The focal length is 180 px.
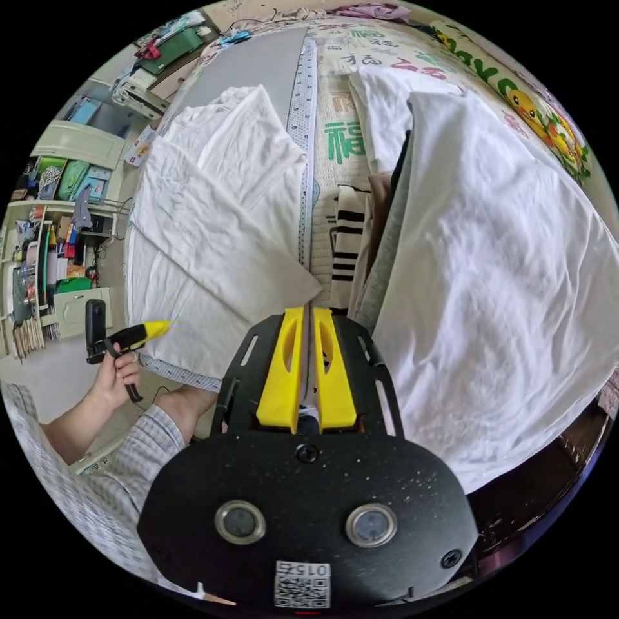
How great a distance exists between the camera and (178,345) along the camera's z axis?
306mm

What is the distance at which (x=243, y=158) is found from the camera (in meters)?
0.230

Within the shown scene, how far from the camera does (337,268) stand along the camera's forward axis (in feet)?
0.755

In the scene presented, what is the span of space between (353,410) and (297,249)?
0.222 m

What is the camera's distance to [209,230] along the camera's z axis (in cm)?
25.8

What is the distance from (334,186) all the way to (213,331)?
0.970ft

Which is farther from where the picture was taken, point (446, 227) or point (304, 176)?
point (304, 176)

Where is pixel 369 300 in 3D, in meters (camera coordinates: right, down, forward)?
(0.043, -0.011, 0.132)

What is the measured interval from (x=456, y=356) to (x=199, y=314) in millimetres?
335

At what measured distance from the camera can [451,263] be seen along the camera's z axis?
0.071 m

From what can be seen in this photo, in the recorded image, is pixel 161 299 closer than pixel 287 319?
No

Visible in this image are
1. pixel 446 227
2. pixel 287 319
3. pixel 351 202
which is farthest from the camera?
pixel 351 202

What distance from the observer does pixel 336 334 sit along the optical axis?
0.313ft

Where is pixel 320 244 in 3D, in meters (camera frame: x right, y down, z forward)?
(0.012, -0.098, 0.244)

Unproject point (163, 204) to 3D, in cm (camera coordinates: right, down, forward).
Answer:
(-29.1, -21.8, 24.8)

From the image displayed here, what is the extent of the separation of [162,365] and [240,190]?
0.411m

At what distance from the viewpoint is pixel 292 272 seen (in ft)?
0.818

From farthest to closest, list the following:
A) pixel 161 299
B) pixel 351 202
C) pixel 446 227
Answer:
pixel 161 299, pixel 351 202, pixel 446 227

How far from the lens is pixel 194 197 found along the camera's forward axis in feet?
0.808

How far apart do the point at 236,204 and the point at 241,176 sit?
0.168 feet

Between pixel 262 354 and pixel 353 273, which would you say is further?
pixel 353 273

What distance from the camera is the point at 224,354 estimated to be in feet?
0.948

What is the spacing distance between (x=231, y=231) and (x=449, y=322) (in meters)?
0.300
